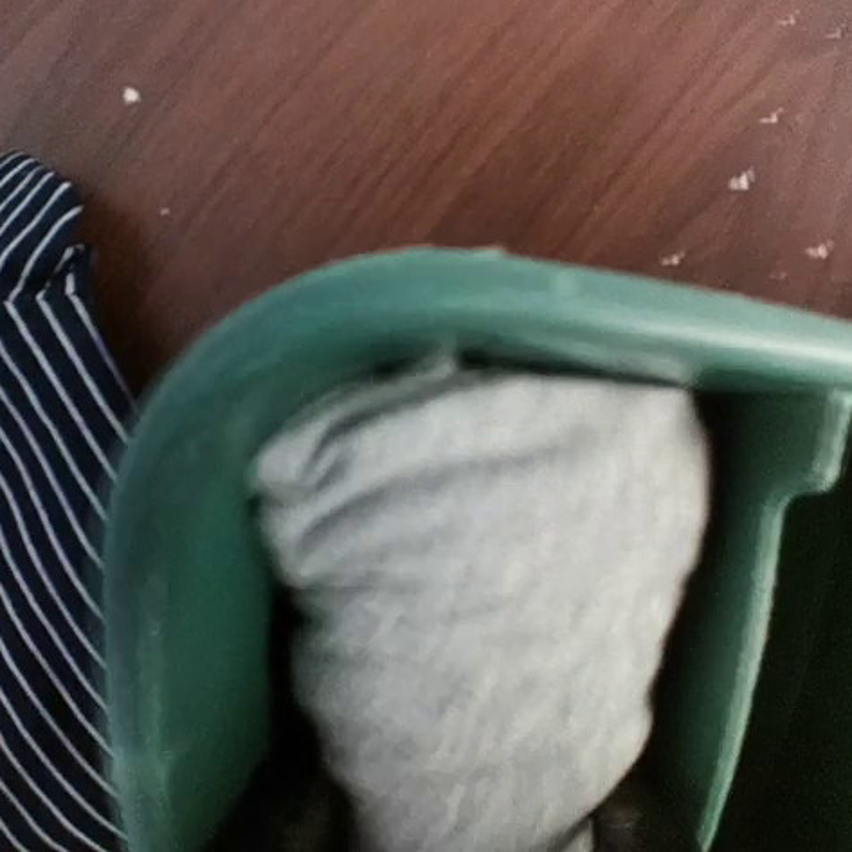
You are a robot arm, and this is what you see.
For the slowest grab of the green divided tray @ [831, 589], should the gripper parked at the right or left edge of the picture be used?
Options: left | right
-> left
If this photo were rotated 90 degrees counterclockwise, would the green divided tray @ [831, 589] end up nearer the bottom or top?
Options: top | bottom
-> top
